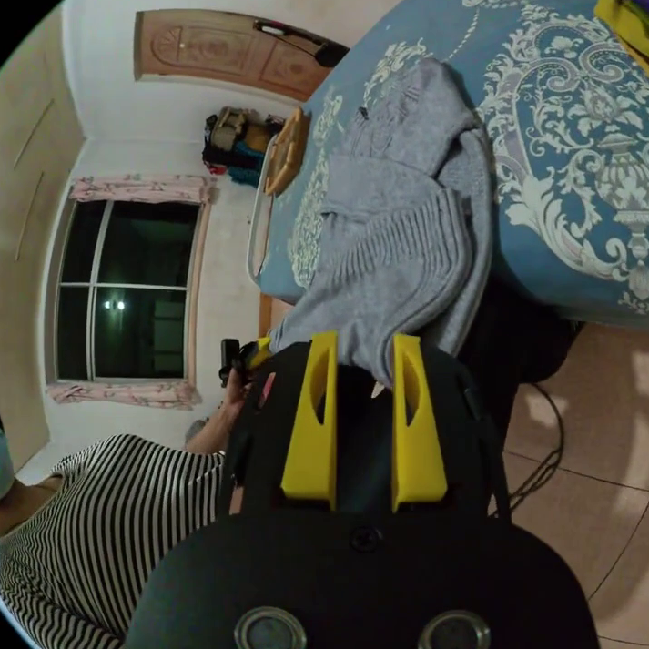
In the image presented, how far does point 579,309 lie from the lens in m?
0.240

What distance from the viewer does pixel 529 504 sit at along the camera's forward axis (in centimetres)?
48.5

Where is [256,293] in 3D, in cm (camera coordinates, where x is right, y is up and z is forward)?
(-88.0, 40.0, 323.6)

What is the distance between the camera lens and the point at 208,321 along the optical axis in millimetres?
3054

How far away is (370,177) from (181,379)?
3.418m

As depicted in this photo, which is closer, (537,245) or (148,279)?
(537,245)

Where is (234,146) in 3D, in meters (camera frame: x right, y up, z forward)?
(-1.107, 2.049, 2.503)

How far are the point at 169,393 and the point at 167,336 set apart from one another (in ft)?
2.560

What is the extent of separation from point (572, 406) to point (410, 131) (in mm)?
761

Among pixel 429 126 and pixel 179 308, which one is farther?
pixel 179 308

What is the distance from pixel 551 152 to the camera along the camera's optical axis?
0.163 metres

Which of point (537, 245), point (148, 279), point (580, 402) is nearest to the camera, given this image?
point (537, 245)

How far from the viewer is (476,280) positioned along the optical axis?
22.7 cm

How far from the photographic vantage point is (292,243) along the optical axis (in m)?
0.929

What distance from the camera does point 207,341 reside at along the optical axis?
9.992 feet

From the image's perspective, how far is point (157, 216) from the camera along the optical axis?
2905mm

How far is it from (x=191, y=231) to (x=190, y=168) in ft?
2.826

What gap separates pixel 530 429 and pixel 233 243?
3441 mm

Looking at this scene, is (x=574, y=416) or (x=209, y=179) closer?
(x=574, y=416)

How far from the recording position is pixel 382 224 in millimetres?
365

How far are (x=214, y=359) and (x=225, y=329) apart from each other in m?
0.397

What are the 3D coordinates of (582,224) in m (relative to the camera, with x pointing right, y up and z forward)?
(0.226, 0.099, 0.143)

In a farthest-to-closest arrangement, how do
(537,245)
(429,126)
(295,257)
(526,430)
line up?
(295,257) → (526,430) → (429,126) → (537,245)
